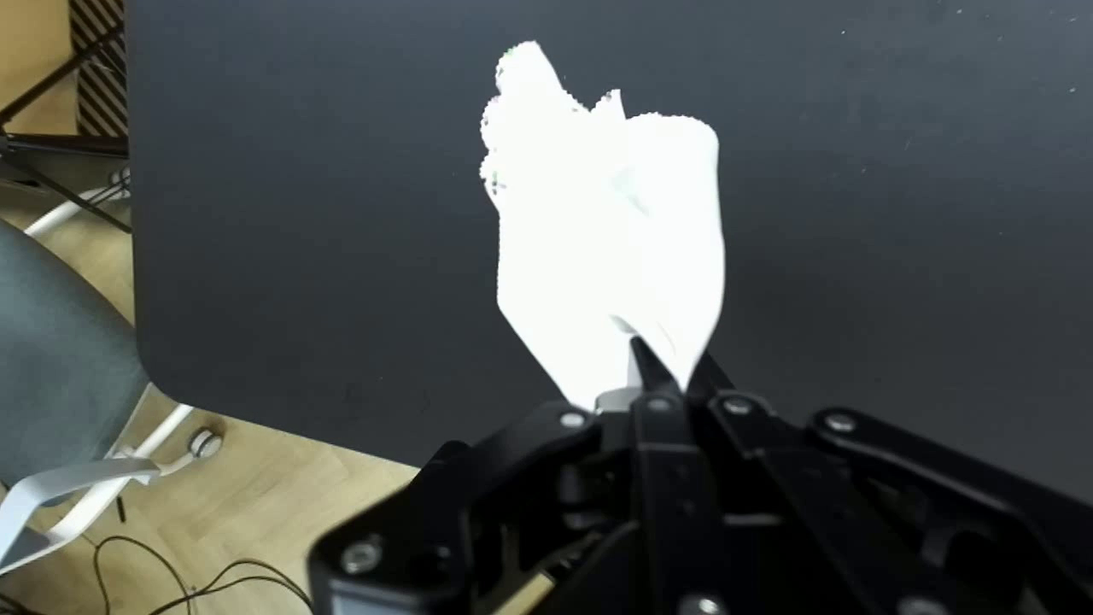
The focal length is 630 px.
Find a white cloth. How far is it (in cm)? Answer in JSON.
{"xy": [601, 178], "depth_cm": 17.4}
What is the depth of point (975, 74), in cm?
39.0
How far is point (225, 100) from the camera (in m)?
0.516
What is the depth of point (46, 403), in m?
1.045
